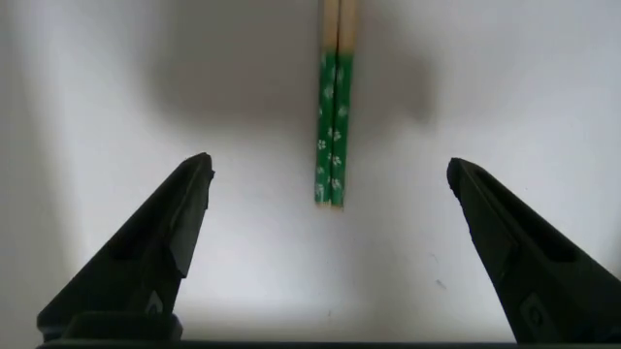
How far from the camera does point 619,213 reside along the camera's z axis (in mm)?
177

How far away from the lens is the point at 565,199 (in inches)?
6.86

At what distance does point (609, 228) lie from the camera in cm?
18.0

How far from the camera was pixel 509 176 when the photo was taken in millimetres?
171

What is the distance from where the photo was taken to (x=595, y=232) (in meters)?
0.18

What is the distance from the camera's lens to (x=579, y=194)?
0.566 feet
